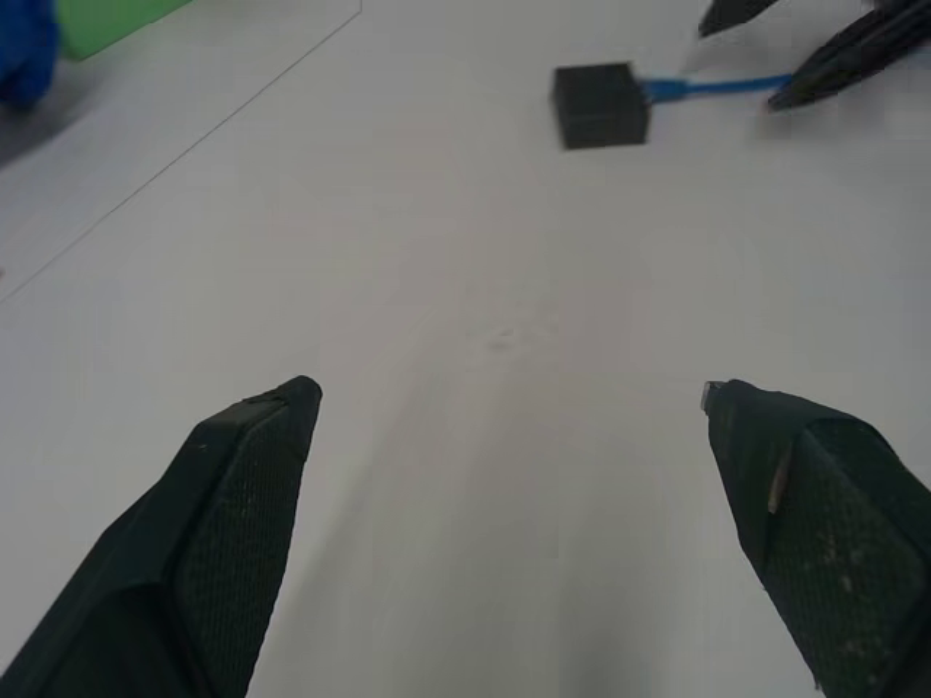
> From where this photo was taken, how far away is the small black box at (600,101)?
approx. 29.6 cm
> Estimate the small black box at (600,101)'s real width, not how big it looks in the image.
approx. 4.6 cm
